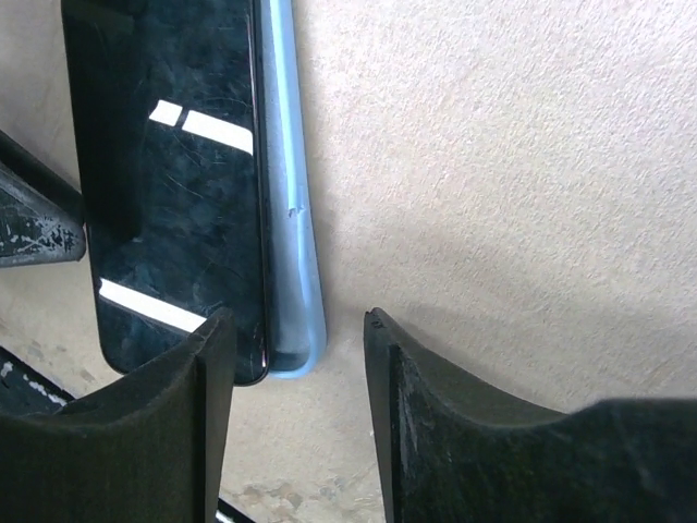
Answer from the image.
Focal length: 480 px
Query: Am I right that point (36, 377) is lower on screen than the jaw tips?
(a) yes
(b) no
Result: a
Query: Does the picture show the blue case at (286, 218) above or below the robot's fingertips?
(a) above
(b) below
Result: a
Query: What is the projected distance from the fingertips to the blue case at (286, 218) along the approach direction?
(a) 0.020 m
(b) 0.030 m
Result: b
